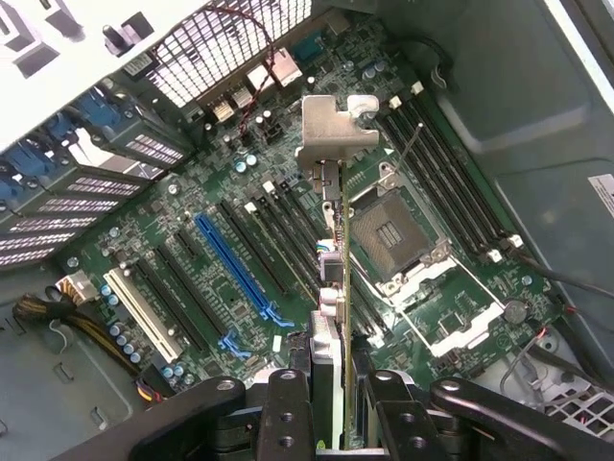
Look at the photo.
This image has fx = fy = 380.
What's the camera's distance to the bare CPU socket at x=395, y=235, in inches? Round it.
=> 12 inches
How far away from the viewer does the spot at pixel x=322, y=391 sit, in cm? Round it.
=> 13 centimetres
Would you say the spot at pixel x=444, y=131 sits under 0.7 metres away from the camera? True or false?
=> true
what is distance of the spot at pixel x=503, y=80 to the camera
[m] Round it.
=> 0.23 metres
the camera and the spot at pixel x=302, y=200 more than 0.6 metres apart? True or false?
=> false
